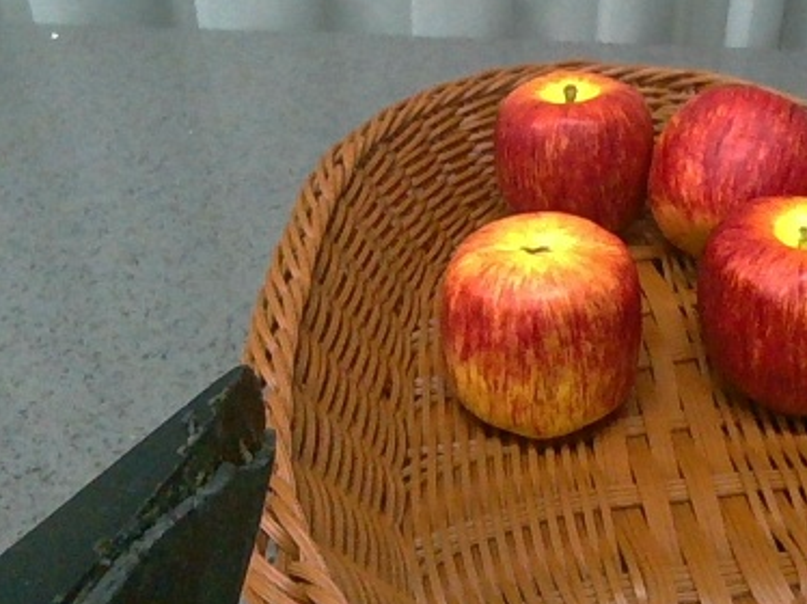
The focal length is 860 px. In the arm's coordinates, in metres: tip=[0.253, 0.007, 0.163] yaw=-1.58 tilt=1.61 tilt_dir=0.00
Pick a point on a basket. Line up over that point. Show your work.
Basket: at (663, 577)
Going straight down, the gripper lands: below the image
Offset right in the image ≈ 0.030 m
Offset up in the image ≈ 0.083 m
Image right, in the arm's axes = (cos(yaw), sin(yaw)) = (cos(-1.58), sin(-1.58)) = (-0.009, -1.000)
Image up, in the arm's axes = (-sin(yaw), cos(yaw)) = (1.000, -0.009)
Move = offset right × image right + offset up × image up = 0.030 × (-0.009, -1.000) + 0.083 × (1.000, -0.009) = (0.083, -0.031) m
New position = tip + move = (0.253, 0.007) + (0.083, -0.031) = (0.336, -0.024) m
Distance to move = √(0.083² + (-0.031)²) = 0.089 m
Lined up before moving (within 0.02 m)? 0.089 ≥ 0.02, so no
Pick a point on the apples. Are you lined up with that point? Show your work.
Apples: at (538, 322)
Going straight down, the gripper lands: below the image
Offset right in the image ≈ -0.006 m
Offset up in the image ≈ 0.125 m
Image right, in the arm's axes = (cos(yaw), sin(yaw)) = (cos(-1.58), sin(-1.58)) = (-0.009, -1.000)
Image up, in the arm's axes = (-sin(yaw), cos(yaw)) = (1.000, -0.009)
Move = offset right × image right + offset up × image up = -0.006 × (-0.009, -1.000) + 0.125 × (1.000, -0.009) = (0.125, 0.005) m
New position = tip + move = (0.253, 0.007) + (0.125, 0.005) = (0.378, 0.012) m
Distance to move = √(0.125² + 0.005²) = 0.125 m
Lined up (within 0.02 m)? 0.125 ≥ 0.02, so no
